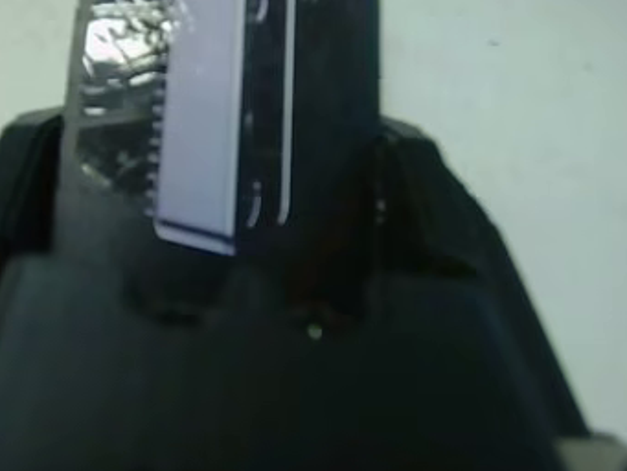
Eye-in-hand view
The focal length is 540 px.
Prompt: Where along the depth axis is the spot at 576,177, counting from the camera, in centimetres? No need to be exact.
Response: ~16cm

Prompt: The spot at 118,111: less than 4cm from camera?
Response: nope

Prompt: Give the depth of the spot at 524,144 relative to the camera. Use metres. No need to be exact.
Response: ~0.16m

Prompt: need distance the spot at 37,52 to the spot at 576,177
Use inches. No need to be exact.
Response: ~6in

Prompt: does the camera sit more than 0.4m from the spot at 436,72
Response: nope

